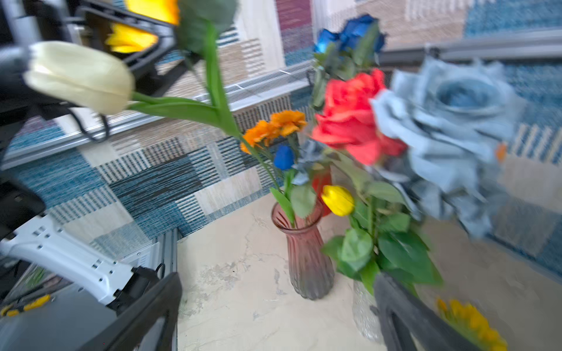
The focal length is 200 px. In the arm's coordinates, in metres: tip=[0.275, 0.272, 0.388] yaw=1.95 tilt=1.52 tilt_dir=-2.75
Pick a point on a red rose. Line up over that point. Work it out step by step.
Red rose: at (346, 128)
Where the gripper would land: below the picture
Error right in the picture ≈ 0.062 m
Error up in the picture ≈ 0.099 m
Picture right, in the arm's axes = (cos(yaw), sin(yaw)) = (cos(1.95), sin(1.95)) = (-0.370, 0.929)
Picture up, in the arm's axes = (-sin(yaw), cos(yaw)) = (-0.929, -0.370)
Move = error right · picture right + error up · picture up = 0.062 · (-0.370, 0.929) + 0.099 · (-0.929, -0.370) = (-0.115, 0.021) m
New position = tip + move = (0.275, 0.272) + (-0.115, 0.021) = (0.160, 0.293) m
Distance to move = √((-0.115)² + 0.021²) = 0.117 m
Lined up to begin with (within 0.02 m)? 0.117 ≥ 0.02, so no
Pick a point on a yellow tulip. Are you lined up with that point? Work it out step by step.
Yellow tulip: at (336, 196)
Where the gripper would land: below the picture
Error right in the picture ≈ 0.061 m
Error up in the picture ≈ 0.153 m
Picture right, in the arm's axes = (cos(yaw), sin(yaw)) = (cos(1.95), sin(1.95)) = (-0.370, 0.929)
Picture up, in the arm's axes = (-sin(yaw), cos(yaw)) = (-0.929, -0.370)
Move = error right · picture right + error up · picture up = 0.061 · (-0.370, 0.929) + 0.153 · (-0.929, -0.370) = (-0.165, 0.000) m
New position = tip + move = (0.275, 0.272) + (-0.165, 0.000) = (0.110, 0.272) m
Distance to move = √((-0.165)² + 0.000²) = 0.165 m
Lined up (within 0.02 m)? 0.165 ≥ 0.02, so no
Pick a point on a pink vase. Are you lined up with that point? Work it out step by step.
Pink vase: at (311, 268)
Where the gripper would land: below the picture
Error right in the picture ≈ 0.010 m
Error up in the picture ≈ 0.203 m
Picture right, in the arm's axes = (cos(yaw), sin(yaw)) = (cos(1.95), sin(1.95)) = (-0.370, 0.929)
Picture up, in the arm's axes = (-sin(yaw), cos(yaw)) = (-0.929, -0.370)
Move = error right · picture right + error up · picture up = 0.010 · (-0.370, 0.929) + 0.203 · (-0.929, -0.370) = (-0.192, -0.066) m
New position = tip + move = (0.275, 0.272) + (-0.192, -0.066) = (0.083, 0.206) m
Distance to move = √((-0.192)² + (-0.066)²) = 0.203 m
Lined up (within 0.02 m)? 0.203 ≥ 0.02, so no
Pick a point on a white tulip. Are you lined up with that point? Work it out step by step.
White tulip: at (75, 73)
Where the gripper would land: below the picture
Error right in the picture ≈ -0.112 m
Error up in the picture ≈ 0.080 m
Picture right, in the arm's axes = (cos(yaw), sin(yaw)) = (cos(1.95), sin(1.95)) = (-0.370, 0.929)
Picture up, in the arm's axes = (-sin(yaw), cos(yaw)) = (-0.929, -0.370)
Move = error right · picture right + error up · picture up = -0.112 · (-0.370, 0.929) + 0.080 · (-0.929, -0.370) = (-0.033, -0.134) m
New position = tip + move = (0.275, 0.272) + (-0.033, -0.134) = (0.242, 0.138) m
Distance to move = √((-0.033)² + (-0.134)²) = 0.138 m
Lined up (within 0.02 m)? 0.138 ≥ 0.02, so no
